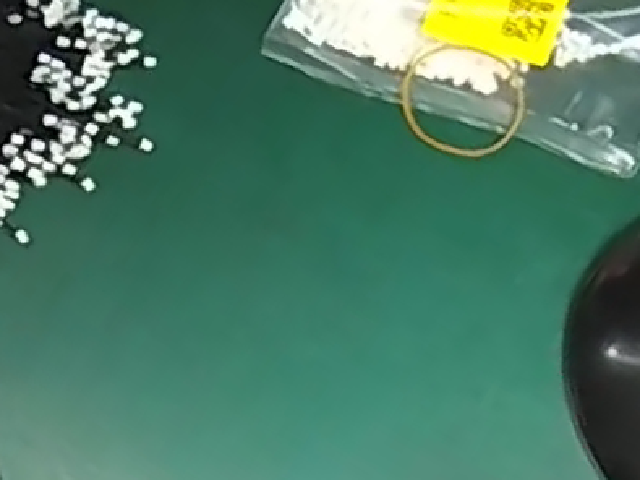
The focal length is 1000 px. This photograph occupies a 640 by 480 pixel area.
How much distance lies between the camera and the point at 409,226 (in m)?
0.40

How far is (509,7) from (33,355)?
0.746 feet

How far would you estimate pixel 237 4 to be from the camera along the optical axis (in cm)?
42.3

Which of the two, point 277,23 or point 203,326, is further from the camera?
point 277,23

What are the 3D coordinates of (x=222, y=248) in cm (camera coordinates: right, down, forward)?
(-3.8, 0.3, 39.1)

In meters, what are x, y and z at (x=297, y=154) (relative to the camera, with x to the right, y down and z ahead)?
(-0.009, -0.035, 0.406)

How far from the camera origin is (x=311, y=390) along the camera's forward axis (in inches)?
14.92

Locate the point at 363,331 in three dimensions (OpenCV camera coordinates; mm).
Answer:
(17, 35, 388)

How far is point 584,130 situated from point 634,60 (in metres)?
0.03

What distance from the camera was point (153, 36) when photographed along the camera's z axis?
0.42 metres

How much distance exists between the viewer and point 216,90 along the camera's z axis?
1.353ft

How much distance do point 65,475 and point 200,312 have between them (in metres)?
0.08

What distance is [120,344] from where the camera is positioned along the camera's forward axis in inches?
14.63

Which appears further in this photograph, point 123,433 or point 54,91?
point 54,91

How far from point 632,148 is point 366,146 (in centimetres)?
10.4

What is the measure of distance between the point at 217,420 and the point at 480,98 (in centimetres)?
16.8

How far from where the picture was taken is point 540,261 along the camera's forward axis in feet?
1.29

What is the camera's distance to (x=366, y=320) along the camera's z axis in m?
0.39

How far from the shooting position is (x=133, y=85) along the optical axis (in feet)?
1.34

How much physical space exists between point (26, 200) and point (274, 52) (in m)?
0.12

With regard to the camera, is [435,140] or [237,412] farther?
[435,140]
